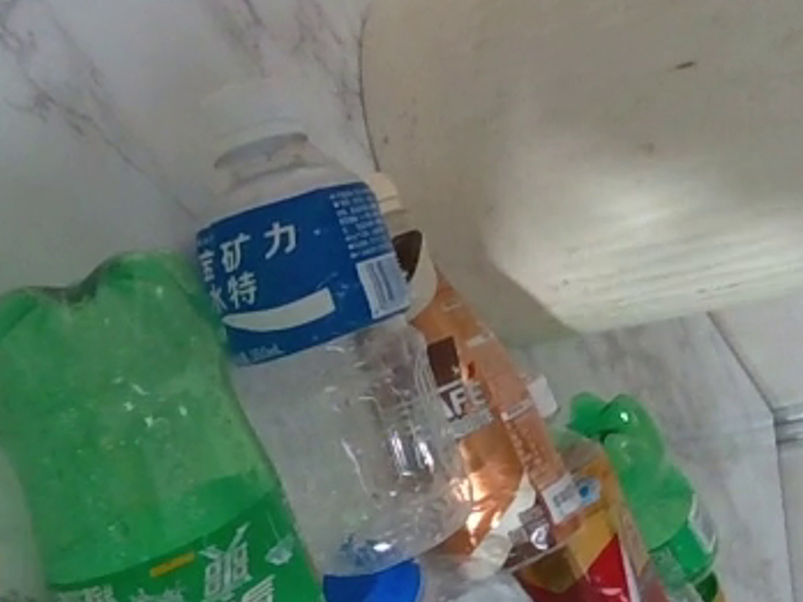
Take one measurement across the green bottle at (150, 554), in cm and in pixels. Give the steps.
Actual size ≈ 5.6 cm
Edges: (53, 592), (281, 505)
Size in pixels = √((281 − 53)² + (592 − 505)²) = 244 px
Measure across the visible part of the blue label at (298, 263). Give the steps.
Actual size ≈ 4.4 cm
Edges: (277, 204), (325, 339)
Size in pixels = √((325 − 277)² + (339 − 204)²) = 143 px
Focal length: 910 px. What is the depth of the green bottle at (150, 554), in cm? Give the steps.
Distance = focal length × actual size ÷ size in pixels = 910 × 5.6 ÷ 244 = 20.9 cm
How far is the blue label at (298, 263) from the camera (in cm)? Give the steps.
Distance = focal length × actual size ÷ size in pixels = 910 × 4.4 ÷ 143 = 28.0 cm
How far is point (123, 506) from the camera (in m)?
0.206
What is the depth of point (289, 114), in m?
0.304
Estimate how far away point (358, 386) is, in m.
0.282
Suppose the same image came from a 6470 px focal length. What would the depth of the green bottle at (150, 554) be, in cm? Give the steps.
Distance = focal length × actual size ÷ size in pixels = 6470 × 5.6 ÷ 244 = 148.5 cm
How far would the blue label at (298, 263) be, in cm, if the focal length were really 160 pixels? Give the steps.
Distance = focal length × actual size ÷ size in pixels = 160 × 4.4 ÷ 143 = 4.9 cm
